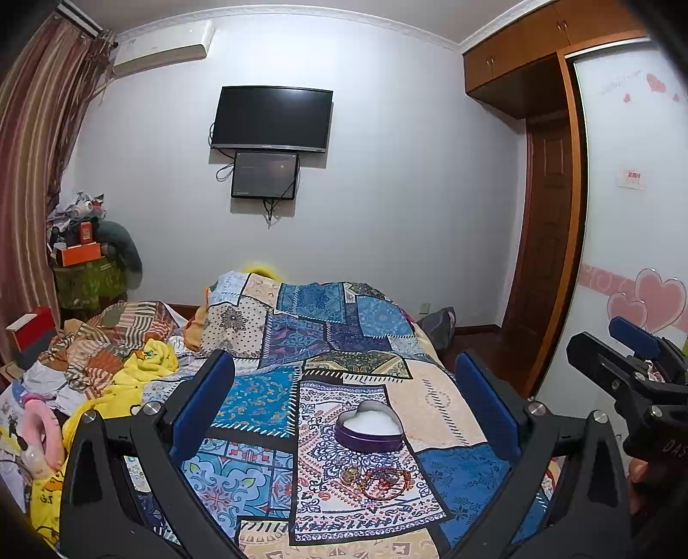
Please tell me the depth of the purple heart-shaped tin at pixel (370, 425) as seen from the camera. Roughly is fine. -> 0.35 meters
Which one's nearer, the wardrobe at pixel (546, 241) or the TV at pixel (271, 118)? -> the TV
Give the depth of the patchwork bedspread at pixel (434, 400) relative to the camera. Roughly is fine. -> 0.46 meters
